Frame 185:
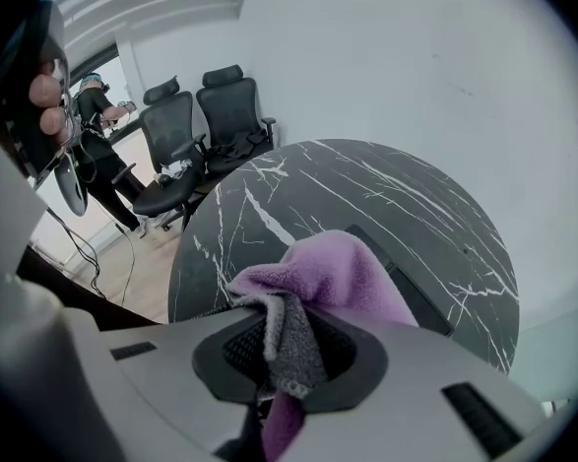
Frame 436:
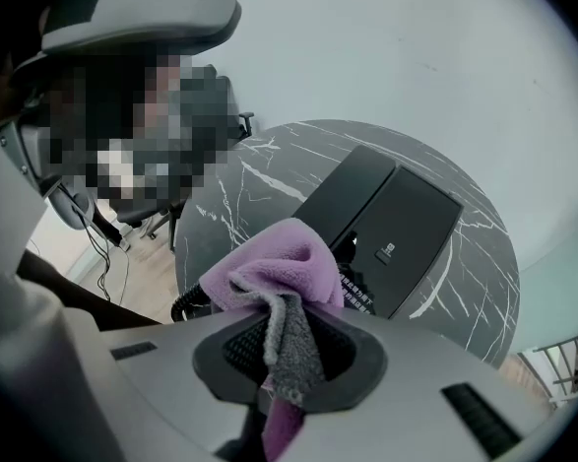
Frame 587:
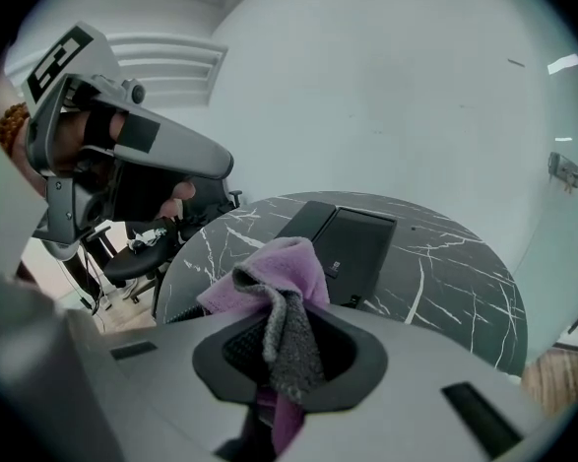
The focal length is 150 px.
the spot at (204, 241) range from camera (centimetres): 33.0
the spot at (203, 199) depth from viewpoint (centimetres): 129.2
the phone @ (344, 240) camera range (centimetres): 14.6
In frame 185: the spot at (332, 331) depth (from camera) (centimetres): 6.9
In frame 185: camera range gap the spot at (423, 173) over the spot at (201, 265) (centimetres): 12.4
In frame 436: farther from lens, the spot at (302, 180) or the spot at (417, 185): spot at (302, 180)
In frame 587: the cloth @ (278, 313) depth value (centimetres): 8.2
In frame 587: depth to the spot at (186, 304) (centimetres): 17.1
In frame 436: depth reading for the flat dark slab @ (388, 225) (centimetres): 10.5
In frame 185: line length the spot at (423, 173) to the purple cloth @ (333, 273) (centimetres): 49.1
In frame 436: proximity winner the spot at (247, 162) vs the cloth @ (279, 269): cloth @ (279, 269)
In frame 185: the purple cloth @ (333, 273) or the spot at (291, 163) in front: purple cloth @ (333, 273)
